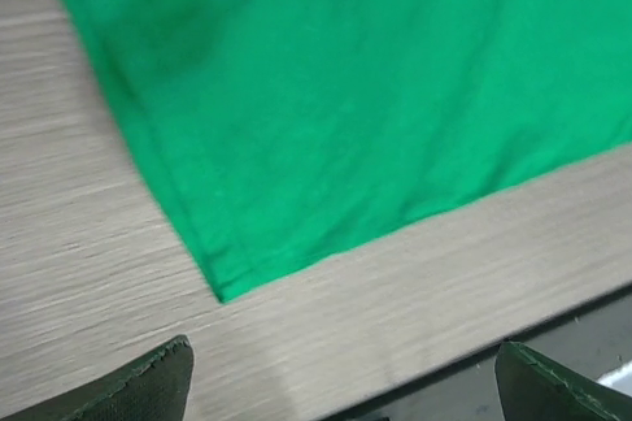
approach-axis distance from the gripper tips to the green cloth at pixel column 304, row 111 (centimeters):
13
L/R of the green cloth w.r.t. gripper:
left
